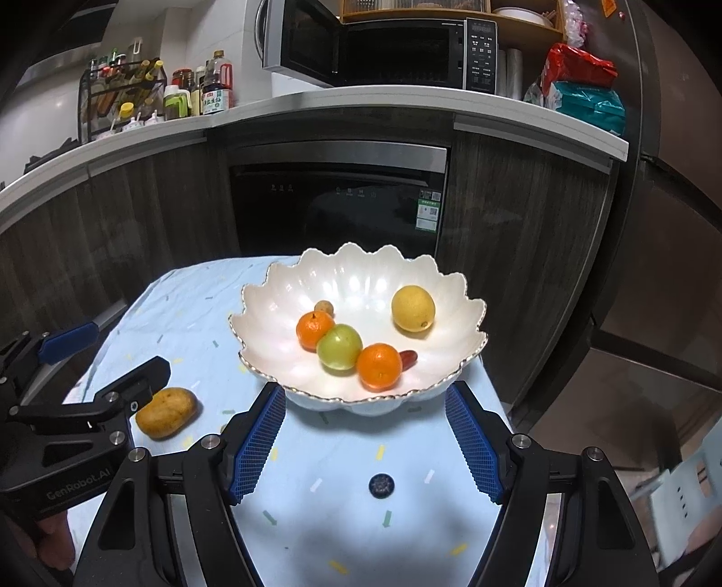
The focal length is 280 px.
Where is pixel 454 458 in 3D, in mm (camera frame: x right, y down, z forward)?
(80, 133, 218)

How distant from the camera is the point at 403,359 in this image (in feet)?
0.97

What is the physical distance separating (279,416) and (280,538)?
0.468 ft

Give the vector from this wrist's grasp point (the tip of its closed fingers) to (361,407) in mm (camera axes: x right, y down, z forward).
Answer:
(-4, 37, 74)

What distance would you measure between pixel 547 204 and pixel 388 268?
32.9 centimetres

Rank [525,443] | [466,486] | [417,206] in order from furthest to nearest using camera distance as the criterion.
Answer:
[417,206] → [466,486] → [525,443]

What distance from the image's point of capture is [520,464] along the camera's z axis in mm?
65

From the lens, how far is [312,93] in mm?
424

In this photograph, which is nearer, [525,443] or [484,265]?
[525,443]

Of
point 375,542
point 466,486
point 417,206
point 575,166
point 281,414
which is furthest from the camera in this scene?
point 417,206

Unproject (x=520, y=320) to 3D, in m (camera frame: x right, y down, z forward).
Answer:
(0.348, 0.022, 0.559)

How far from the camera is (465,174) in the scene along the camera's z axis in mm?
446

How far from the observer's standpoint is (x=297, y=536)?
0.16 meters

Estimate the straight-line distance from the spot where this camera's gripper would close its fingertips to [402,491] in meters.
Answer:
0.13

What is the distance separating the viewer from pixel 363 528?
168 mm

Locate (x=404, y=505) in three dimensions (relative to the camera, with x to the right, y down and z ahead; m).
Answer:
(0.032, 0.158, 0.184)

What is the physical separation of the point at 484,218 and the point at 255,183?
1.846 ft

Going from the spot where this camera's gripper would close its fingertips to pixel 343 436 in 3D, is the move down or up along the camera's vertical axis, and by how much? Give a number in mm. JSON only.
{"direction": "down", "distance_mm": 80}

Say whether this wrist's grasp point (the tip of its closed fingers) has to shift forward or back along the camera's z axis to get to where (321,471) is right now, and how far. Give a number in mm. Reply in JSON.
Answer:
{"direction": "forward", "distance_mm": 81}

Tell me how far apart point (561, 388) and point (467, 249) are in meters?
0.36

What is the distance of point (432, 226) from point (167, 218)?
2.130 ft

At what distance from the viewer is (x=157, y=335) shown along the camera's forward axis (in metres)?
0.33

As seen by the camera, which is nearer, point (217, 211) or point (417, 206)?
point (417, 206)

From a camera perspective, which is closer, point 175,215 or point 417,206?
point 417,206

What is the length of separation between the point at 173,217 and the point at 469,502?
814 millimetres

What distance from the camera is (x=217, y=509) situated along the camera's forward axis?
0.05 m

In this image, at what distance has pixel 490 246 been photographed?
19.78 inches
